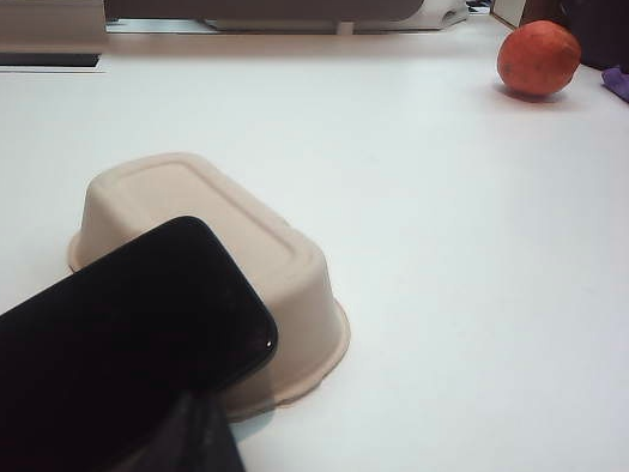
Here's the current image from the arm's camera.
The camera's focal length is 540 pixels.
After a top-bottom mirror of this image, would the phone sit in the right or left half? left
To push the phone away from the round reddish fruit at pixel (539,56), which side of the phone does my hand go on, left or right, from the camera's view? right
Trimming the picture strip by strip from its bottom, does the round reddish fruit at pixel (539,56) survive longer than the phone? yes
